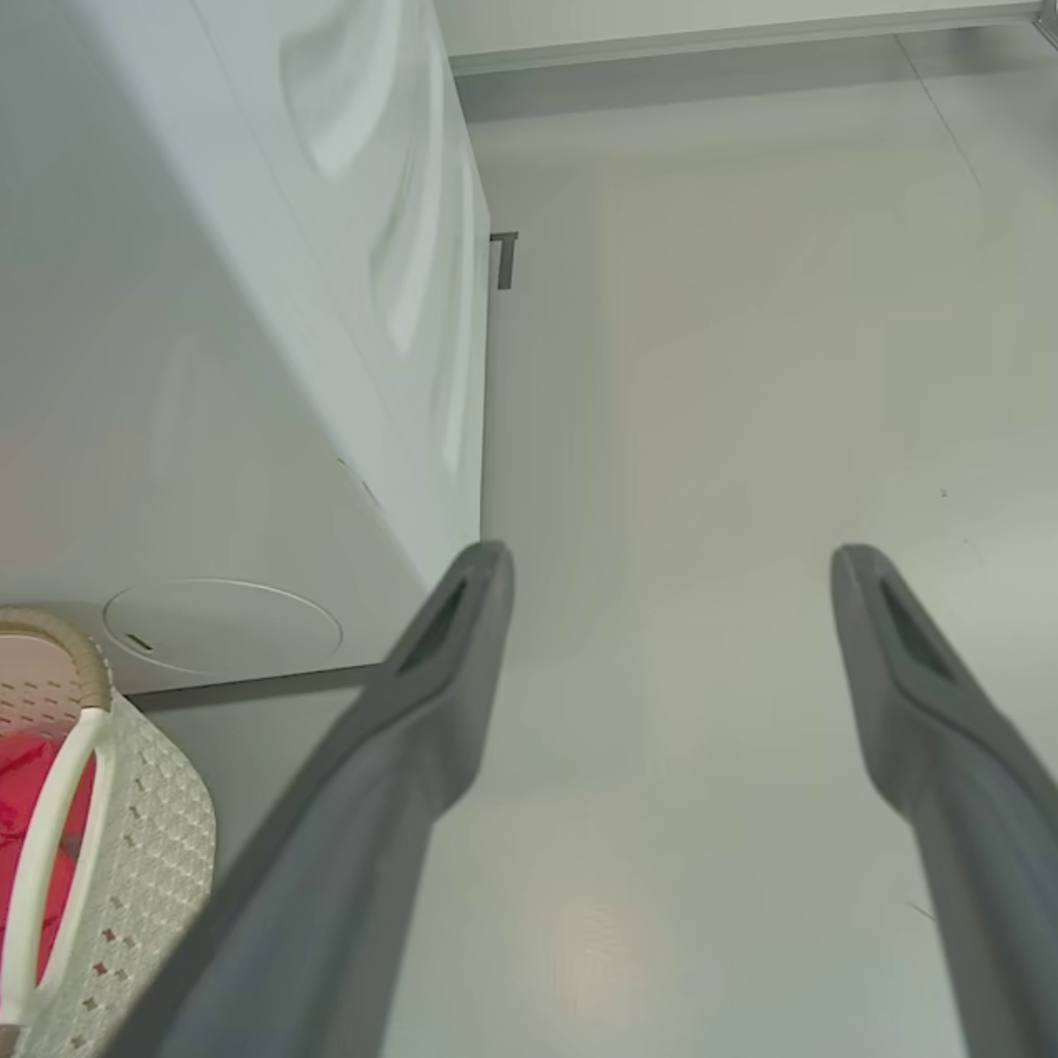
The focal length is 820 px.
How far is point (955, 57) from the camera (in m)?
0.88
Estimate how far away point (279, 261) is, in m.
0.27
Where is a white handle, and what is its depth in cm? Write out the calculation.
Location: (22, 994)
Endpoints: (19, 1023), (90, 707)
Apparent span = sqrt((90 - 19)^2 + (1023 - 707)^2) = 324 px
Real span ≈ 10.7 cm
Distance from the camera = focal length * real span / apparent span = 820 * 10.7 / 324 = 27.1 cm
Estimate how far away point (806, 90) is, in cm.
85.7
